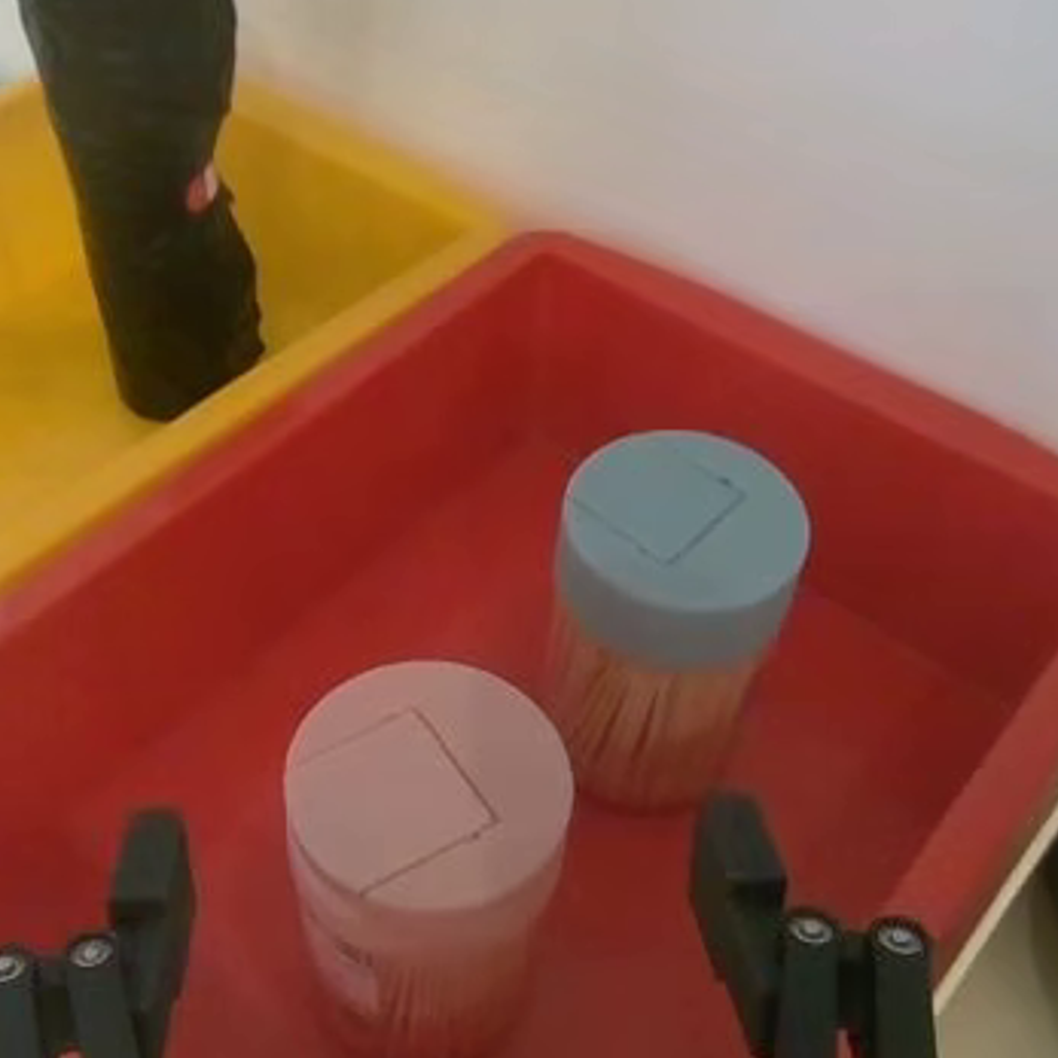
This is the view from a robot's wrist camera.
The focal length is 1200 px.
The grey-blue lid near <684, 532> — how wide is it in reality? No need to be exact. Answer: 5 centimeters.
